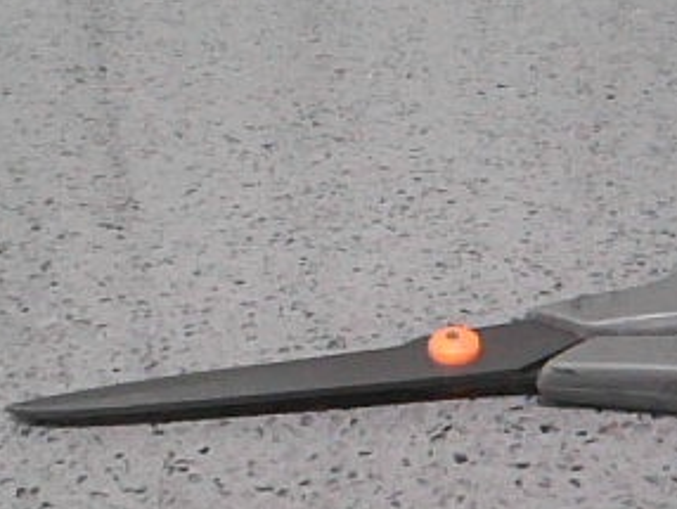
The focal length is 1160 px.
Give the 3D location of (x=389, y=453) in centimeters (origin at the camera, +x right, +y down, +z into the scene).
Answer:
(0.9, 3.5, 20.3)

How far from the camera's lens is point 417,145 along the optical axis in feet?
1.00

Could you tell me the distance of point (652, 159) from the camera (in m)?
0.29

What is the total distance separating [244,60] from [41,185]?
8.9 centimetres

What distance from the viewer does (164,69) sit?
0.36m

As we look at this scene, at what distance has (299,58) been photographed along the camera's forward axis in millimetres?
360

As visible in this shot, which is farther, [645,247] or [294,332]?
[645,247]

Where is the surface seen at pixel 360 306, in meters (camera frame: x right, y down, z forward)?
(0.005, 0.011, 0.243)

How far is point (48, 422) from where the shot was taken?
21.6cm

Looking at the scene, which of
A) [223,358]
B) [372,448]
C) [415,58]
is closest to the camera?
[372,448]

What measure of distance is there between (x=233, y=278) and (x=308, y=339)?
1.15 inches

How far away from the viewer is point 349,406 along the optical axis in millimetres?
218

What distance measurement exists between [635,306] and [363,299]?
0.06 metres

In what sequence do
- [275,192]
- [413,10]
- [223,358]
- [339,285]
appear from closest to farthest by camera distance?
[223,358]
[339,285]
[275,192]
[413,10]

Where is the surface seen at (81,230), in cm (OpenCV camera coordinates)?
(-5.8, -0.5, 27.6)

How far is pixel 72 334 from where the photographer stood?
24.0 centimetres

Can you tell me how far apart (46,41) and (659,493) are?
26.1 centimetres

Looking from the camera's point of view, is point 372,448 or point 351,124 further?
point 351,124

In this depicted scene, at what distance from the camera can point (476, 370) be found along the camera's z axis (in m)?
0.21

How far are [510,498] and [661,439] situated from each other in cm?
3.2

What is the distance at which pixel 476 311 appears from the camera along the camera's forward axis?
0.24 meters
